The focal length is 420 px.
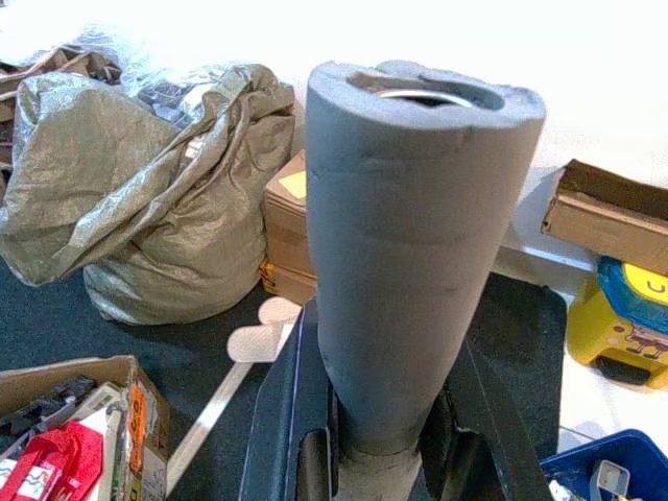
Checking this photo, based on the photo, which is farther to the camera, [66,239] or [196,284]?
[196,284]

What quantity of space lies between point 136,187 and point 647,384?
3.521ft

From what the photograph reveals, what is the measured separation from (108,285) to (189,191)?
0.285 m

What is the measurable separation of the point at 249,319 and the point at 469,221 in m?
0.958

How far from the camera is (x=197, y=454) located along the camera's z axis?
0.781m

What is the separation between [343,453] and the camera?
0.253 ft

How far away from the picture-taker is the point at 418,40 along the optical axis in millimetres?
811

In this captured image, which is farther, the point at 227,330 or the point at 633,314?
the point at 227,330

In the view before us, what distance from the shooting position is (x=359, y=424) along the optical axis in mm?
71

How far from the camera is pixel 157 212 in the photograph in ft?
2.341

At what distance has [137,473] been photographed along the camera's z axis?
25.07 inches

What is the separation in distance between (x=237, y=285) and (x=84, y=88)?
46.4cm

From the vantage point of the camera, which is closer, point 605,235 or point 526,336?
point 605,235

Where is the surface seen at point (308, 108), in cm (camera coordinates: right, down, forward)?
(-0.4, -2.0, 6.1)

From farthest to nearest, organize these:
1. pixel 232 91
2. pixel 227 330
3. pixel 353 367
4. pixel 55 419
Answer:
pixel 227 330
pixel 232 91
pixel 55 419
pixel 353 367

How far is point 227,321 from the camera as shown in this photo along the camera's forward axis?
3.197 ft

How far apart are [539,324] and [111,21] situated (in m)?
1.203

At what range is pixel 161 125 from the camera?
0.812 m

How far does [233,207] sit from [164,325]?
349mm

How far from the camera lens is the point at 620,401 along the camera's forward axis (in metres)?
0.871

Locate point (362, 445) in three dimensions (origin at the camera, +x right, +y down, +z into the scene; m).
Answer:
(0.005, 0.035, 0.075)

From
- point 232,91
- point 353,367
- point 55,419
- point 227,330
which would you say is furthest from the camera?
point 227,330

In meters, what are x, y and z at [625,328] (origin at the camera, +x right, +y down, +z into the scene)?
(0.553, 0.154, 0.801)
